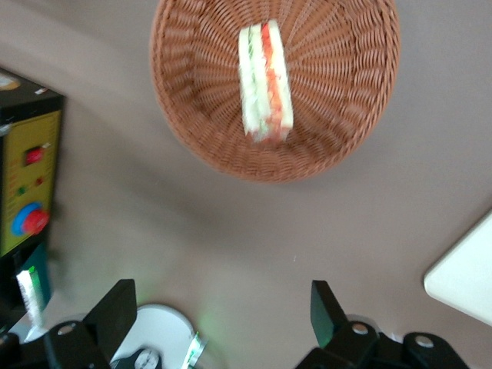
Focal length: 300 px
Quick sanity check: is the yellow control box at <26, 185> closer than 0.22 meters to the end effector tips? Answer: Nope
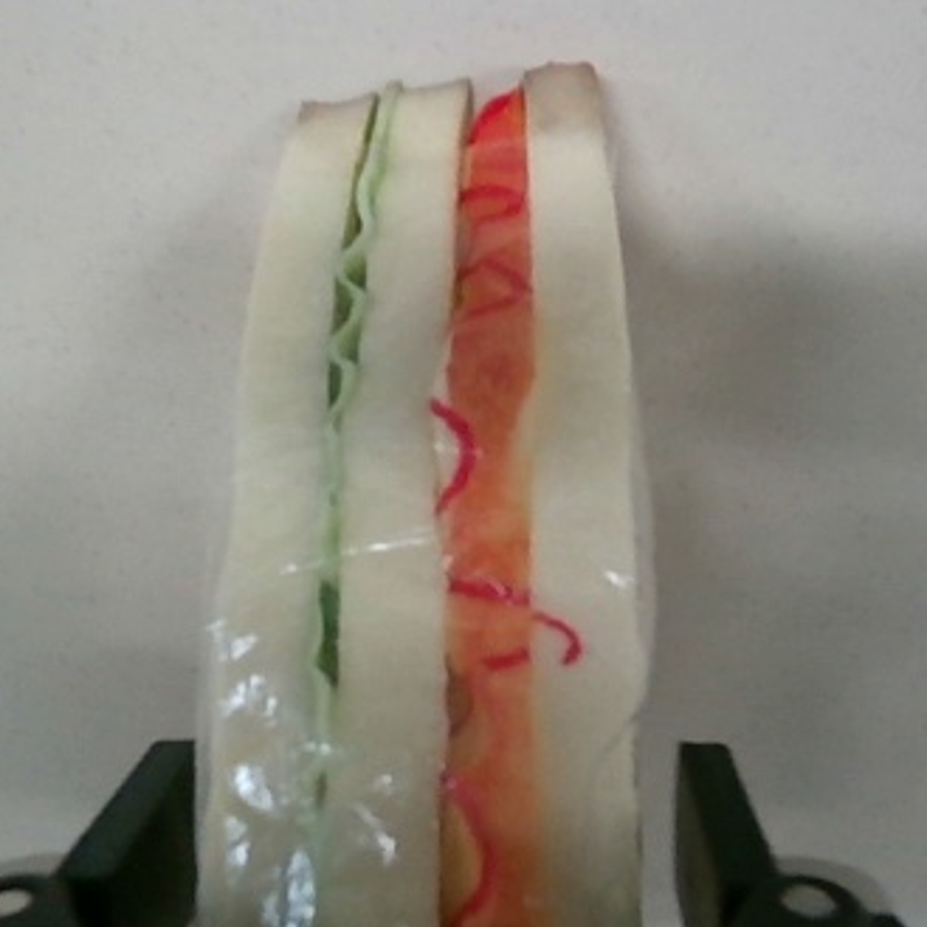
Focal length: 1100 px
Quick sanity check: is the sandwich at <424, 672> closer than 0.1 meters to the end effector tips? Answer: Yep
